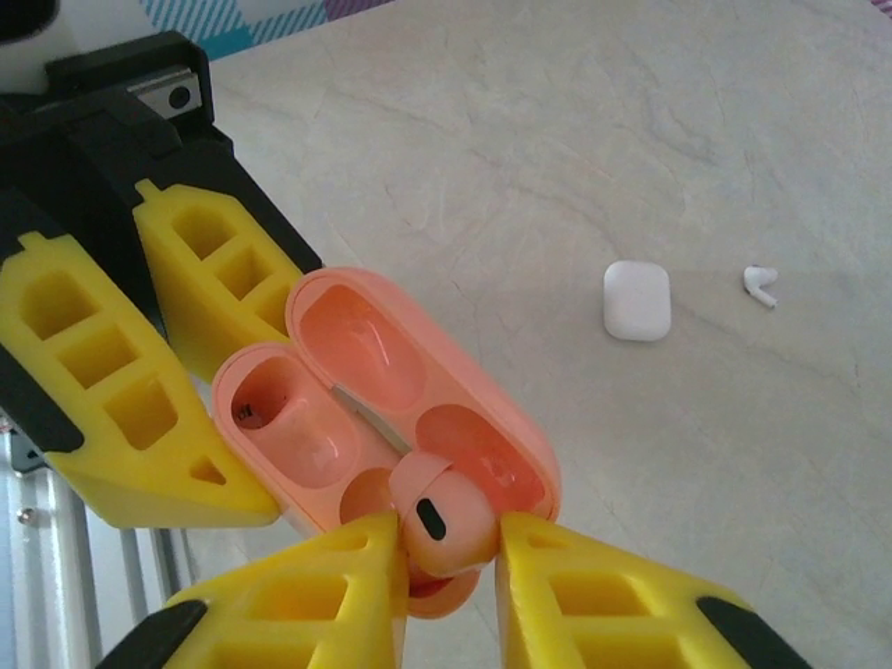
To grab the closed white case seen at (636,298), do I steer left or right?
Right
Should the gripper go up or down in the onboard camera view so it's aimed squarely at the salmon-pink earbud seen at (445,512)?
Up
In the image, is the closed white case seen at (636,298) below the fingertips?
No
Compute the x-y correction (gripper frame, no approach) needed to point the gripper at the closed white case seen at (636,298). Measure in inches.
Right 5 inches and down 3 inches
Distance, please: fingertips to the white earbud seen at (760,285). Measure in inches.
15 inches
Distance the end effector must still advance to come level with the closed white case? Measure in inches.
11 inches
